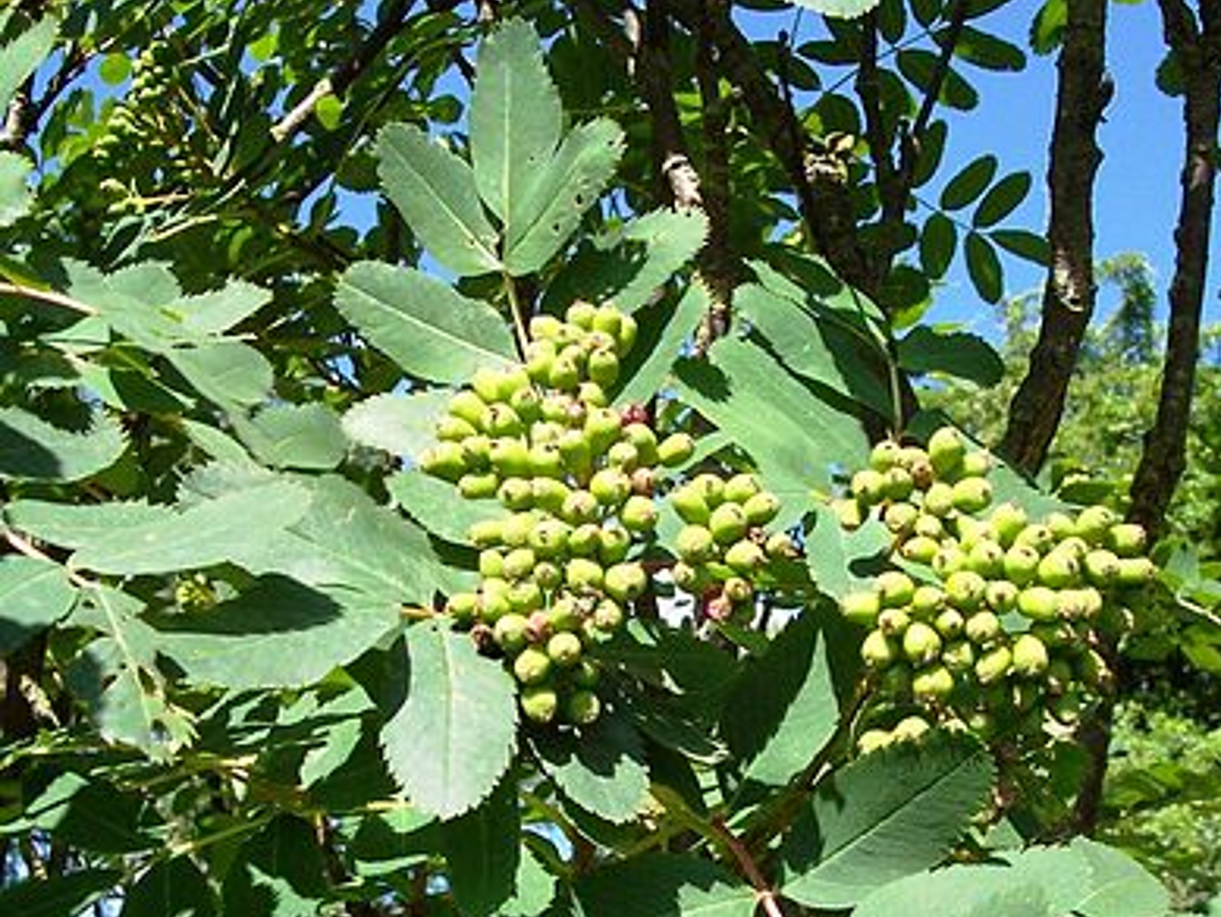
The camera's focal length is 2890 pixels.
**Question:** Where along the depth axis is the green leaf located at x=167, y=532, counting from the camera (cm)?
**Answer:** about 63.4 centimeters

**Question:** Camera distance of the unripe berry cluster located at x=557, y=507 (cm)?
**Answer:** about 63.9 centimeters

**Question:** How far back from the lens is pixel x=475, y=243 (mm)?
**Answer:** about 725 millimeters

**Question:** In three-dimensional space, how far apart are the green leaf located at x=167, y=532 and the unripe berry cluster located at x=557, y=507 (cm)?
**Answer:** about 8.5 centimeters

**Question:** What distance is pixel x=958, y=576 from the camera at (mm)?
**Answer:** about 638 millimeters

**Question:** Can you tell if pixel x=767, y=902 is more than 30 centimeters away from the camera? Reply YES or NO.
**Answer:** YES

